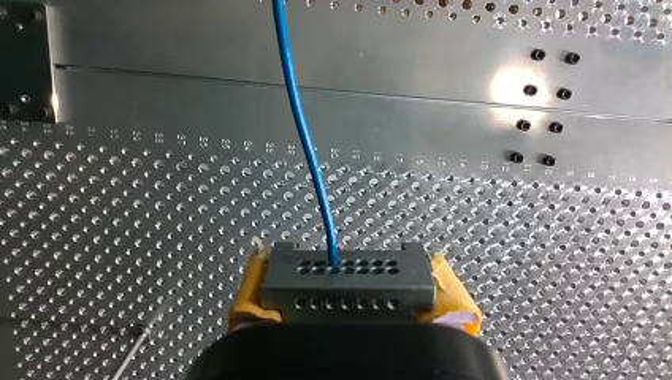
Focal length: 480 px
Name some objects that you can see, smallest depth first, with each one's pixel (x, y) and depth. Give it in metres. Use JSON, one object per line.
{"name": "black screw", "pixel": [35, 16], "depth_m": 0.397}
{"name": "black screw", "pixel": [571, 57], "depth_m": 0.410}
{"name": "black metal plate", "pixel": [26, 75], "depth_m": 0.412}
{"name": "black screw", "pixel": [8, 110], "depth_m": 0.417}
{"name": "black screw", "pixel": [45, 113], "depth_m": 0.420}
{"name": "thin metal rod", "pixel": [148, 328], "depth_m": 0.493}

